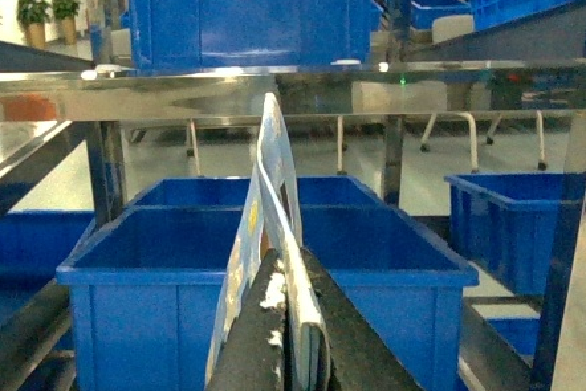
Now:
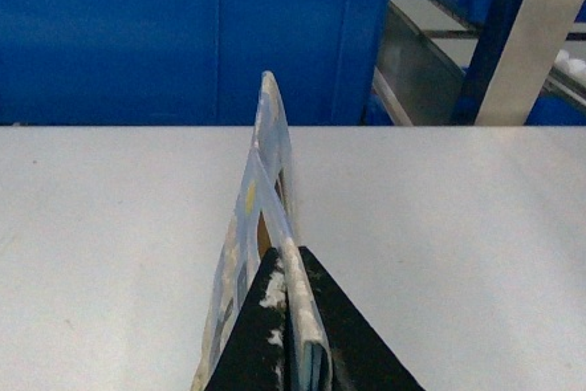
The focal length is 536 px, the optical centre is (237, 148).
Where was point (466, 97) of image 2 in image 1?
[534, 389]
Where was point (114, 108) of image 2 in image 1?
out of view
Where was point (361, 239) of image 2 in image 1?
out of view
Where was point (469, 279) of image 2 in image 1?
out of view
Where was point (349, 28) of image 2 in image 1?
[438, 335]
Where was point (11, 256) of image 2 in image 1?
out of view
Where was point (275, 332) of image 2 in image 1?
on the gripper
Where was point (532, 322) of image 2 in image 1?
out of view
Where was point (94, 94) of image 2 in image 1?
hidden
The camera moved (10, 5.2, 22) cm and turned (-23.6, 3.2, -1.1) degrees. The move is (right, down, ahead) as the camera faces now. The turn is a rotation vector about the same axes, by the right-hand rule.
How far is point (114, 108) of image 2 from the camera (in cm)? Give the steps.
Same point in image 1: out of view, so can't triangulate
Depth ≈ 45.6 cm
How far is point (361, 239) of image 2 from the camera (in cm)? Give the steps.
Same point in image 1: out of view, so can't triangulate
Depth ≈ 31.5 cm
